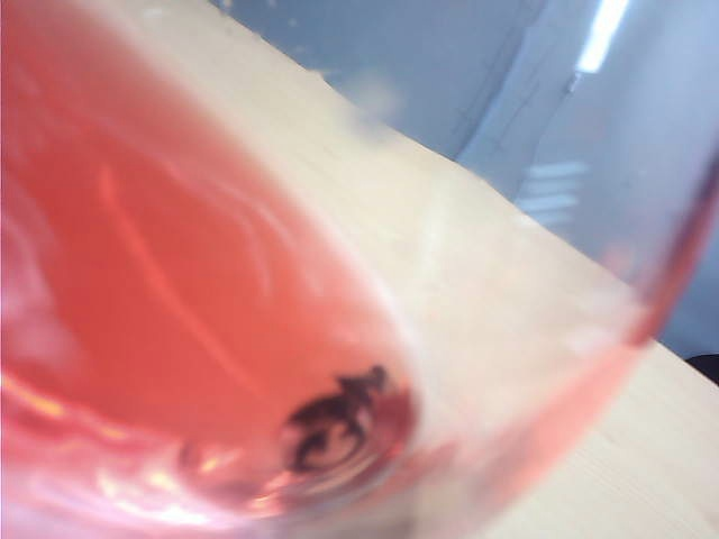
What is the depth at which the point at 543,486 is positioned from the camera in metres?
0.362

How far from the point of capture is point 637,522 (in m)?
0.378

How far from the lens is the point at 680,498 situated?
421 millimetres

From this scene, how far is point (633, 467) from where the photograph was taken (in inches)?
16.59

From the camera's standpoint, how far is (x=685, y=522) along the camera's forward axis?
1.320 feet
